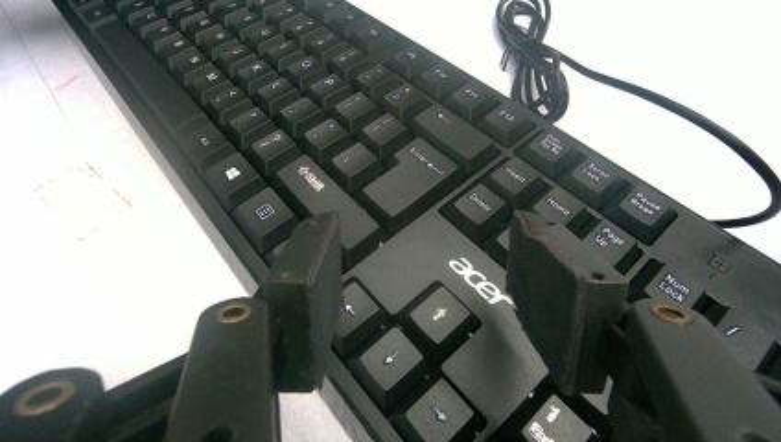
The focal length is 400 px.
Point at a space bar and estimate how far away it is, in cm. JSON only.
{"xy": [170, 104], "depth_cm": 17.8}
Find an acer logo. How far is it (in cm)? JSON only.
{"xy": [487, 290], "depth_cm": 12.5}
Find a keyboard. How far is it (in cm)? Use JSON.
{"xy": [308, 116], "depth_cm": 16.6}
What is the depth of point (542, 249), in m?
0.081
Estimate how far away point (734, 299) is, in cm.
11.9
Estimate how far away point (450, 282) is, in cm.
12.7
